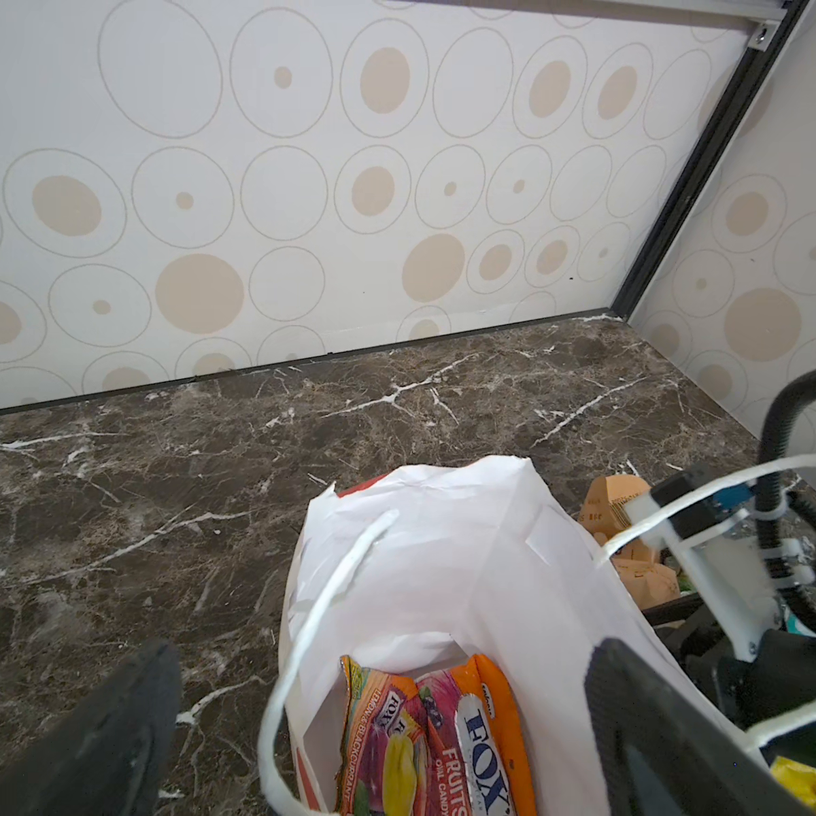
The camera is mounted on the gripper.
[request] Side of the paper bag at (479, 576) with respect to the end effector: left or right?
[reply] right
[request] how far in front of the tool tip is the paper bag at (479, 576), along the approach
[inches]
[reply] 6.6
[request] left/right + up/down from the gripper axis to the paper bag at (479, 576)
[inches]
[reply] 2.7 right and 5.8 down
